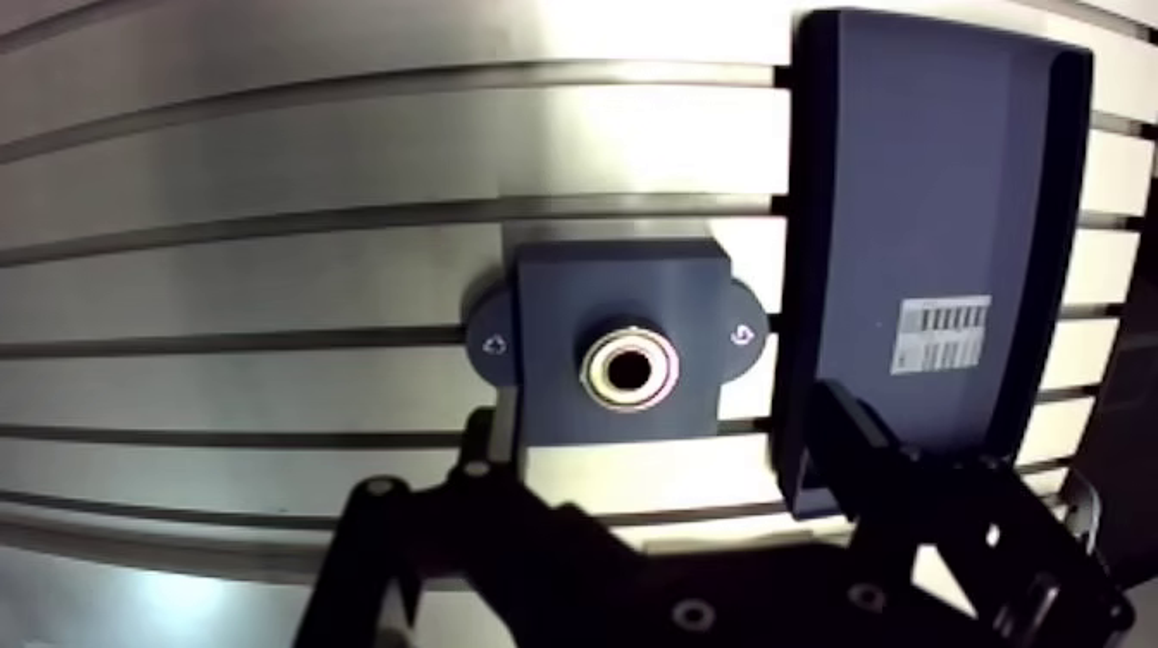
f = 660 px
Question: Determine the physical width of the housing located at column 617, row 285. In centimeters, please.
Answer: 7.7 centimeters.

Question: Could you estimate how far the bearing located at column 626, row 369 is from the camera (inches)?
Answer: 9.3 inches.

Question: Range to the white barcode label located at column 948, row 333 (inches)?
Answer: 10.2 inches.

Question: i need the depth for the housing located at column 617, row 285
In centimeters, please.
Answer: 22.7 centimeters.

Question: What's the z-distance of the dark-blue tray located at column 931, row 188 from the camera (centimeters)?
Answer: 23.2 centimeters.

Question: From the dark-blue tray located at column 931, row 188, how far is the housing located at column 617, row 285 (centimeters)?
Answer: 13.7 centimeters.

